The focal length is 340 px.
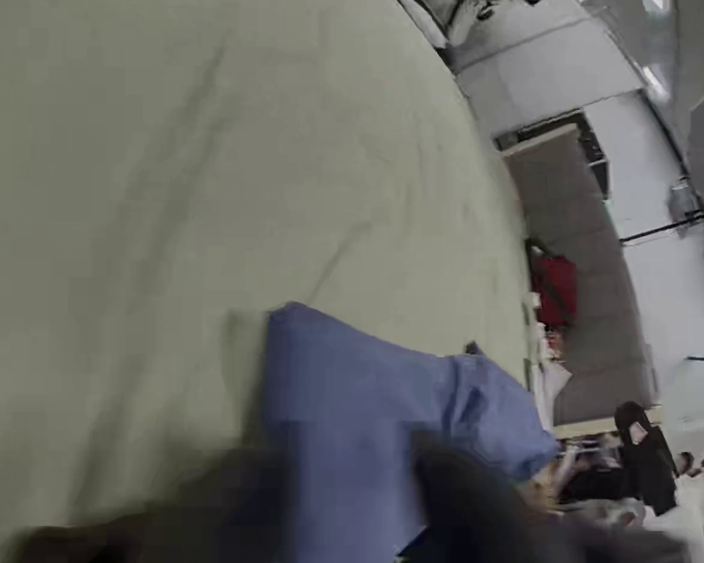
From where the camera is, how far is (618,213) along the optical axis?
14.480ft

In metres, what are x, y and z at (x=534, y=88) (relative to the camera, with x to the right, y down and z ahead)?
(1.614, -1.715, 2.432)

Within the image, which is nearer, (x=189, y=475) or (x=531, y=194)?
(x=189, y=475)

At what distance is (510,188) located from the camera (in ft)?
3.759

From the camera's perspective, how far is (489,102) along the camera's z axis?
2709 millimetres

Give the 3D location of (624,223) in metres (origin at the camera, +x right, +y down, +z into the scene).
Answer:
(4.421, -0.938, 4.332)

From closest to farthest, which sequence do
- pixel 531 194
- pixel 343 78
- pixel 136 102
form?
pixel 136 102 → pixel 343 78 → pixel 531 194

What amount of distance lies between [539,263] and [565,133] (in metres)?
0.661

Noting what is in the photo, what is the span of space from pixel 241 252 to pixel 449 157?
487 millimetres

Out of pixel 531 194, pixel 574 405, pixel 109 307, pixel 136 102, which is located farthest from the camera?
pixel 531 194

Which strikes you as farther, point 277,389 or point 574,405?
point 574,405

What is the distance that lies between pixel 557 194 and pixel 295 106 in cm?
124.5

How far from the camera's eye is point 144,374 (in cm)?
10.6

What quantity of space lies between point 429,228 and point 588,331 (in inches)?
36.18

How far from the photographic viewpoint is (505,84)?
8.574 feet

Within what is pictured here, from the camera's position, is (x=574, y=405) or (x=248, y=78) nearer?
(x=248, y=78)

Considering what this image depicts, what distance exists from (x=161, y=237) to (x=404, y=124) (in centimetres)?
36.4

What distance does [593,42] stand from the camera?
2063 millimetres

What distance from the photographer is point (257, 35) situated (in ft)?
0.692

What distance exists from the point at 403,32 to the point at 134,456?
0.834 meters

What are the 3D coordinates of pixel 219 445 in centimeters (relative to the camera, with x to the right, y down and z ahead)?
(-5.3, 6.6, 12.1)

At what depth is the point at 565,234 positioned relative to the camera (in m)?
1.070

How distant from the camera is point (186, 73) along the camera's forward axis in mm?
152
